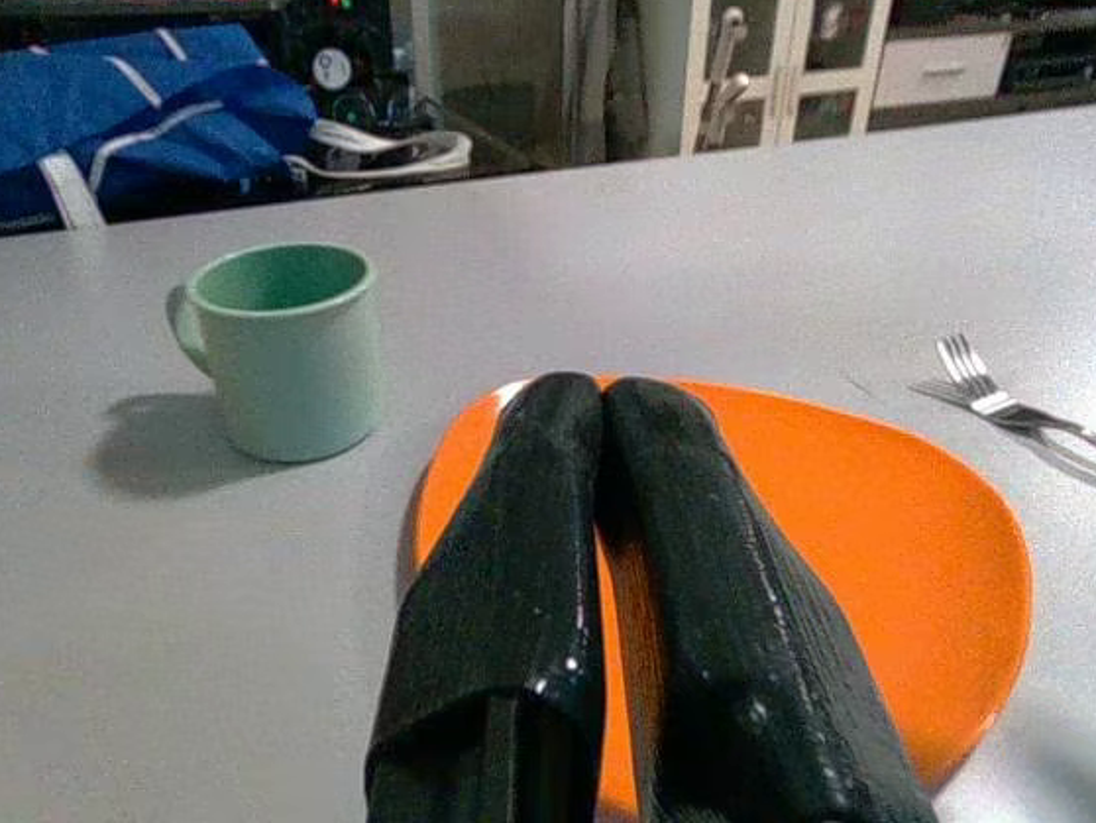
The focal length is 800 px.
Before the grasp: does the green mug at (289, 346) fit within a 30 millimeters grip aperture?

No

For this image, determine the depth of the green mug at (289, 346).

Roughly 349 millimeters from the viewpoint.

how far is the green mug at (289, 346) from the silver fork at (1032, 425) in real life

Around 363 millimeters, point to point.

